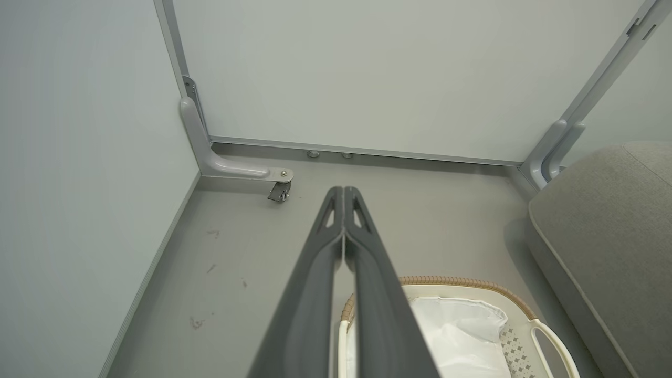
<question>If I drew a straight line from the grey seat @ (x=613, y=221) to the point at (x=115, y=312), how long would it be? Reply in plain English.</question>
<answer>The distance of the grey seat @ (x=613, y=221) from the point at (x=115, y=312) is about 76.7 centimeters.</answer>
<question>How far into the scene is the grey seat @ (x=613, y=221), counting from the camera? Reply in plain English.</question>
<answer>The estimated depth of the grey seat @ (x=613, y=221) from the camera is 40.1 centimeters.</answer>
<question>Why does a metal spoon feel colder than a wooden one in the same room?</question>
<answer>Metal conducts heat away from your hand faster than wood does.</answer>
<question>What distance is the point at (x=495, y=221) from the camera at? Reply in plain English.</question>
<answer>Looking through the camera, the point at (x=495, y=221) is about 69.8 centimeters away.</answer>
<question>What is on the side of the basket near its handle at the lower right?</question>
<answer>Small round holes</answer>
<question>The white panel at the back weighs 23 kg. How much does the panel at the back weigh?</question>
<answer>23 kg</answer>
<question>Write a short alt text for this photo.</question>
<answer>A gripper points down toward a basket on a grey floor, with pale panels around it and a grey upholstered piece to the right.</answer>
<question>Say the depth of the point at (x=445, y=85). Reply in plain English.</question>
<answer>The distance between the lens and the point at (x=445, y=85) is 60.0 centimeters.</answer>
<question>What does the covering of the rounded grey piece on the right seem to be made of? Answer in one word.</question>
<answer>Fabric</answer>
